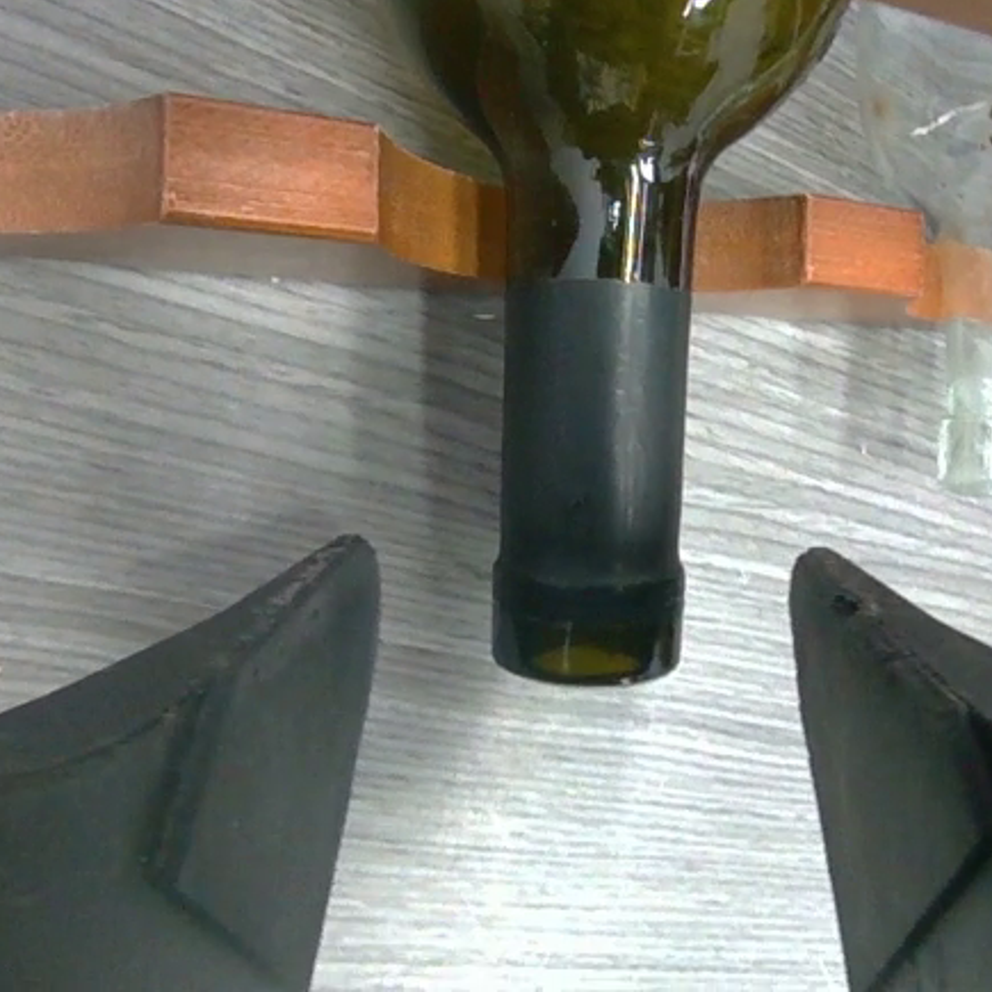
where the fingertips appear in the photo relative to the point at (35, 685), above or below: Above.
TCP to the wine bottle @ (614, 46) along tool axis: 3.4 cm.
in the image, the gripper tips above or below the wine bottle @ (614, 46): Below.
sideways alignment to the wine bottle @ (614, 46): 0.5 cm right.
